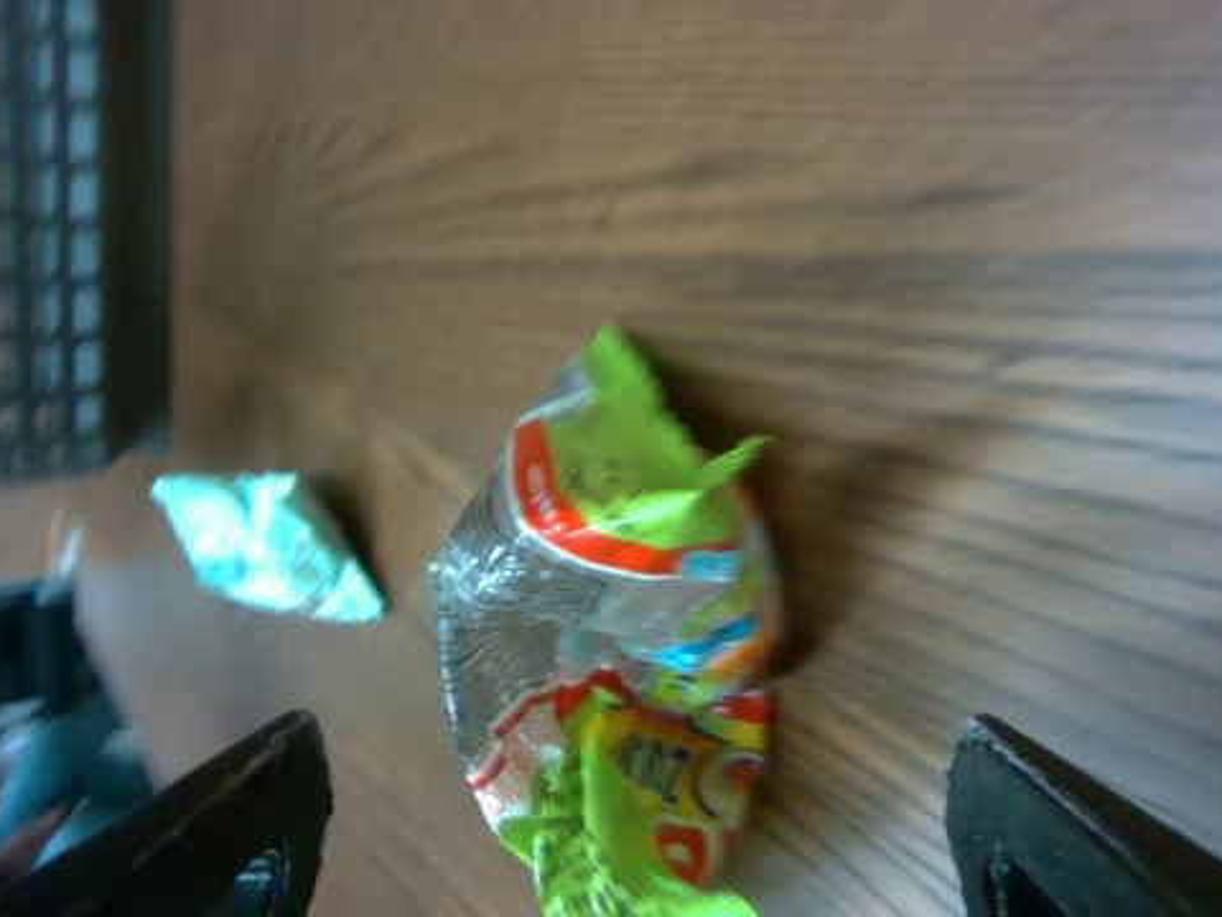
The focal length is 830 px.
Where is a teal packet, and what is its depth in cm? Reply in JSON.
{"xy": [260, 536], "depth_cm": 35.3}
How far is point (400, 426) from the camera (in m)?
0.348
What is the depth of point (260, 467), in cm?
46.9
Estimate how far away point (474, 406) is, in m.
0.307
